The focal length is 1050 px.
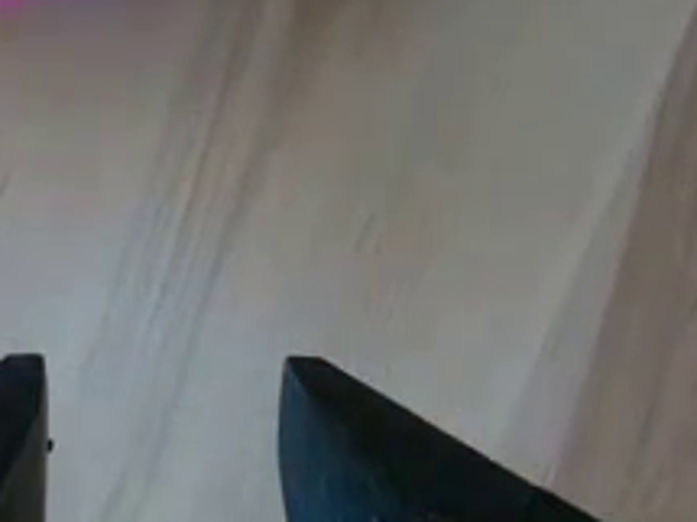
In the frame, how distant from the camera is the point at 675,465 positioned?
0.237 meters

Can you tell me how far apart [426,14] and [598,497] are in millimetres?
106

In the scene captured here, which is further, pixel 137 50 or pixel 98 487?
pixel 98 487

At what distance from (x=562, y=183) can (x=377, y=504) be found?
14.9cm

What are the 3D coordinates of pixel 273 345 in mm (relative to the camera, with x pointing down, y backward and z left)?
(18, -231, 17)

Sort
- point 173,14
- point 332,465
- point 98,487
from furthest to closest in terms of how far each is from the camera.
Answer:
point 98,487, point 173,14, point 332,465

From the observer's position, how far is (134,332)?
23.0 centimetres

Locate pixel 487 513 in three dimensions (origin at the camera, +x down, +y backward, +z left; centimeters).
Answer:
(1.7, -7.7, -0.9)

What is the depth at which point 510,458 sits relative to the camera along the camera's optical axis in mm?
237

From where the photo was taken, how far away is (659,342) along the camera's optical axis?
23.1 centimetres

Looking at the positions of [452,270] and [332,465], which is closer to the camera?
[332,465]

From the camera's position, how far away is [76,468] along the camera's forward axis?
0.238 m

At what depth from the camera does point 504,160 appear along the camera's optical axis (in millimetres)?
223

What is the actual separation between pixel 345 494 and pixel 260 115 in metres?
0.140

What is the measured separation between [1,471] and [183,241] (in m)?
0.154

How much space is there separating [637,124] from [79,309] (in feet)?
0.392

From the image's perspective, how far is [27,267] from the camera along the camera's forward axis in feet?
0.745

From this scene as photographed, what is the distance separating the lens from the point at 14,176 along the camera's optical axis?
0.222 meters

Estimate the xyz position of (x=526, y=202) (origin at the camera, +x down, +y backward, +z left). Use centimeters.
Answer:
(-1.2, -22.5, -3.4)

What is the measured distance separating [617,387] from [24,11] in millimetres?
145

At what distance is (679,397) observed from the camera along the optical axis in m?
0.234

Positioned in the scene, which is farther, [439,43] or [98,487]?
[98,487]

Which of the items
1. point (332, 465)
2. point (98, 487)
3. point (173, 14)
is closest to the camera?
point (332, 465)
